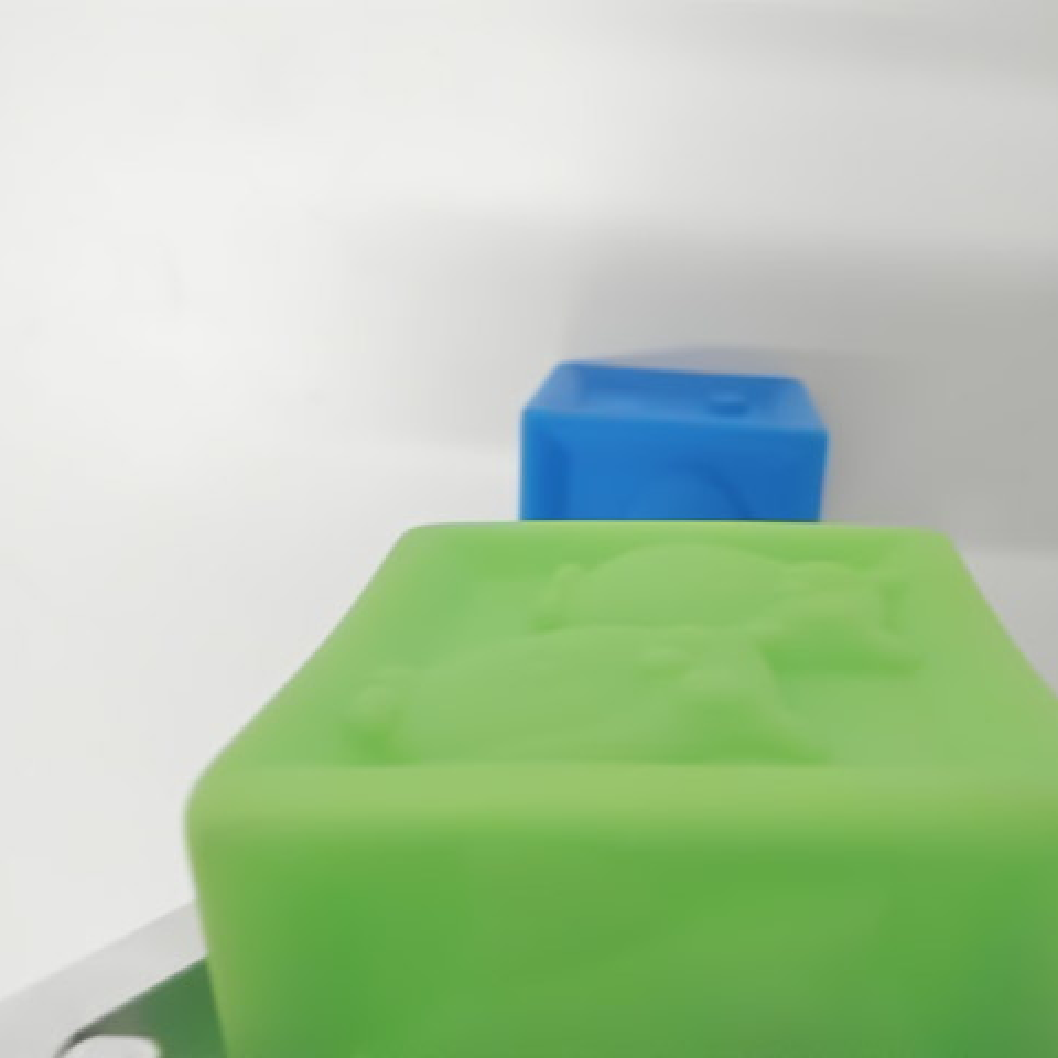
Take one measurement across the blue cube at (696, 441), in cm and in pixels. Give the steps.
True size ≈ 5.3 cm
Edge pixels: (523, 441), (825, 441)
Size in pixels = 825 - 523 = 302 px
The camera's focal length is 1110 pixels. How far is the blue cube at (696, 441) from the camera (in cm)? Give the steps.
Depth = focal length × true size / size in pixels = 1110 × 5.3 / 302 = 19.5 cm
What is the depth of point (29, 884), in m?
0.277
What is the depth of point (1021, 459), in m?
0.246
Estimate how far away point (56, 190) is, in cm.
23.1
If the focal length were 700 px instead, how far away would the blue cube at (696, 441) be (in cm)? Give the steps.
Depth = focal length × true size / size in pixels = 700 × 5.3 / 302 = 12.3 cm
